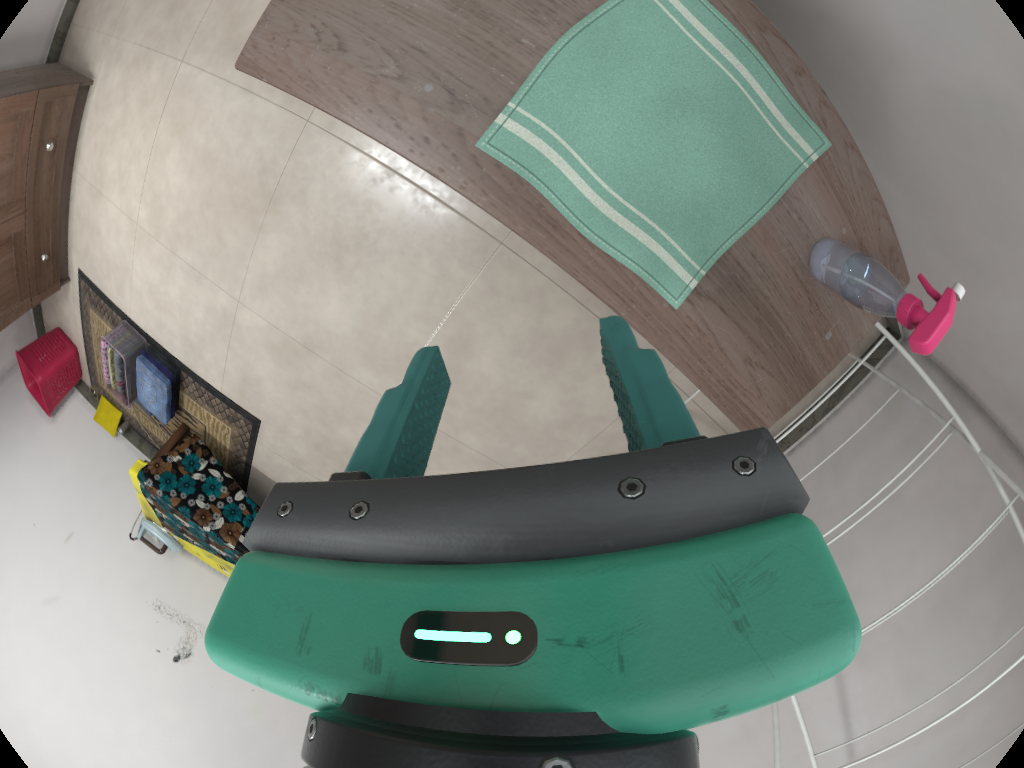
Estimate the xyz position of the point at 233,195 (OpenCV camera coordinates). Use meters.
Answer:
(-0.787, -0.533, 0.749)

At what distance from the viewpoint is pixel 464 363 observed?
3.403ft

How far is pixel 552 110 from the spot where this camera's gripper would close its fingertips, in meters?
0.283

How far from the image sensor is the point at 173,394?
1103 millimetres

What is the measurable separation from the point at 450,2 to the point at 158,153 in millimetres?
1202

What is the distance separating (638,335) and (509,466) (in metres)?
0.621

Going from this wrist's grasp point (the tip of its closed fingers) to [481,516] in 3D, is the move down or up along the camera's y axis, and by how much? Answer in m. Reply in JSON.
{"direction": "down", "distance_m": 0.035}

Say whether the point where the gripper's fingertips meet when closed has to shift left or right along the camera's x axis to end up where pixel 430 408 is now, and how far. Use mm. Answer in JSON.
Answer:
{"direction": "left", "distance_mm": 33}

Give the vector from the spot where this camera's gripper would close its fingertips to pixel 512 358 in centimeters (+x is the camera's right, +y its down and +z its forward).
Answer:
(-0.2, -5.7, 87.0)

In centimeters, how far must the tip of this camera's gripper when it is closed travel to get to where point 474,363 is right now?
89.2

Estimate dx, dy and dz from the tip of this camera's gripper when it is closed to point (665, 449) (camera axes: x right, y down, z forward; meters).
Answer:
(0.024, 0.025, -0.089)

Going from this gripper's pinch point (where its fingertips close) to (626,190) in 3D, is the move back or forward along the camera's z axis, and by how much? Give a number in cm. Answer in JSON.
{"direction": "forward", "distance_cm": 17.5}

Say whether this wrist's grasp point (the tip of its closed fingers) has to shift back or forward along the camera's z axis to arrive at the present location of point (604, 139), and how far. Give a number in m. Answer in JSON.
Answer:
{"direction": "forward", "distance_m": 0.147}

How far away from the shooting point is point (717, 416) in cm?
110.8

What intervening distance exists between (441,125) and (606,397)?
907mm

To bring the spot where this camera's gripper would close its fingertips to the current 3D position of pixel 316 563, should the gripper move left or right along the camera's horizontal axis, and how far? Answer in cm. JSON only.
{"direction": "left", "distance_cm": 3.9}

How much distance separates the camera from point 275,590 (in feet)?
0.163

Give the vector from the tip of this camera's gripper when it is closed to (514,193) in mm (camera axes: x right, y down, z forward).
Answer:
(-1, -176, 185)

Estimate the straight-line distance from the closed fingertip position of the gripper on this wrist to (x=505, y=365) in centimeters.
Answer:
88.4

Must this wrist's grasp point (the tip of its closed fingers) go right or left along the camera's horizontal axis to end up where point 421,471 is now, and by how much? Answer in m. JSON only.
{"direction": "left", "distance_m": 0.033}
